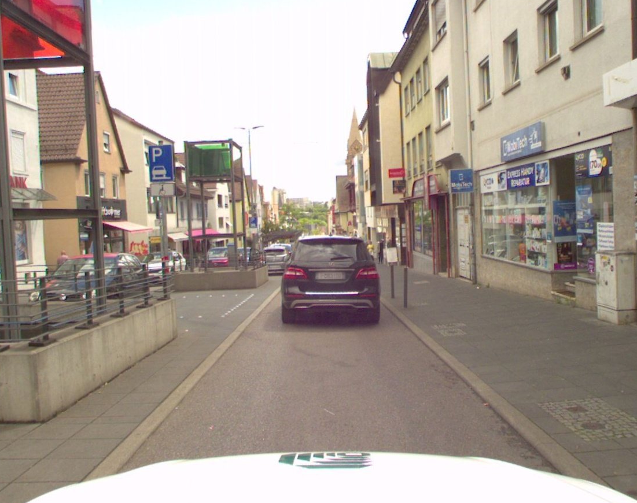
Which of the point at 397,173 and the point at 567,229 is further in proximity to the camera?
the point at 397,173

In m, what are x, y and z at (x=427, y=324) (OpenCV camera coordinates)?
(1.96, 1.30, 10.17)

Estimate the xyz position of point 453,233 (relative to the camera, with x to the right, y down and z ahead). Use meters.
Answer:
(4.70, -0.61, 19.67)

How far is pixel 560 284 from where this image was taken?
37.9 feet

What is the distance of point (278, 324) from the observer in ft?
35.1

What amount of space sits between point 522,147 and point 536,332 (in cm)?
549

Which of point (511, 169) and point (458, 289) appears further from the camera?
point (458, 289)

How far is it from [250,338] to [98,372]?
331 centimetres

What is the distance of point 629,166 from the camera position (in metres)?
8.48

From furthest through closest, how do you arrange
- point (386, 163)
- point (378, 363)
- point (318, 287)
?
point (386, 163)
point (318, 287)
point (378, 363)

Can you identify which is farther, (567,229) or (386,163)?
(386,163)

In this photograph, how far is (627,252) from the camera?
8.42 meters

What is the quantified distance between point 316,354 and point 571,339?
3500 mm

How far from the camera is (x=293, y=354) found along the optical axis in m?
7.74

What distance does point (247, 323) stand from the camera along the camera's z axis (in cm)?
1072

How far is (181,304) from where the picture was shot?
14.7m

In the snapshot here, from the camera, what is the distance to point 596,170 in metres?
9.56

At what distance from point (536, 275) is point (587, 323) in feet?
12.4

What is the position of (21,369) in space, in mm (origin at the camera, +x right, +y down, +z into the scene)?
(-2578, 1003, 4877)

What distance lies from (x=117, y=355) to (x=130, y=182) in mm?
35690

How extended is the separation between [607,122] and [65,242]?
86.5ft

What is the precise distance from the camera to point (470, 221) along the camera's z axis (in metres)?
16.9

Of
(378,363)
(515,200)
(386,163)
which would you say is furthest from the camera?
(386,163)
